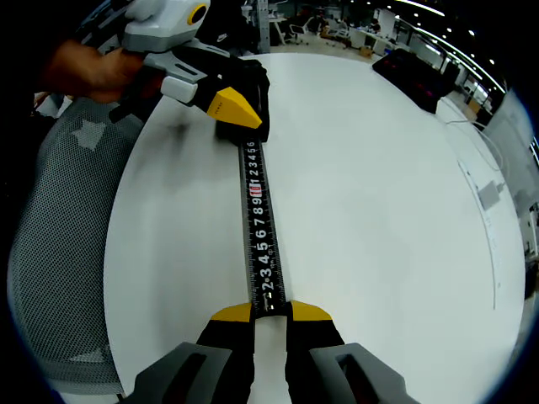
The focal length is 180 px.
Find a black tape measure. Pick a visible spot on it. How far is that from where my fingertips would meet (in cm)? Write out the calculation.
Where the fingertips would meet: pixel (276, 295), depth ≈ 12.5 cm
Black tape measure: pixel (268, 299), depth ≈ 10.6 cm
Forward = object depth − fingertip depth = 10.6 − 12.5 = -1.9 cm
Right of the fingertips ≈ -0.6 cm
Down from the fingertips ≈ -0.7 cm
Distance = √(forward² + right² + down²) = √((-1.9)² + (-0.6)² + (-0.7)²) = 2.1 cm
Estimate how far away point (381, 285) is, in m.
0.121
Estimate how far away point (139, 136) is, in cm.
22.8
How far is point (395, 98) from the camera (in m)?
0.237
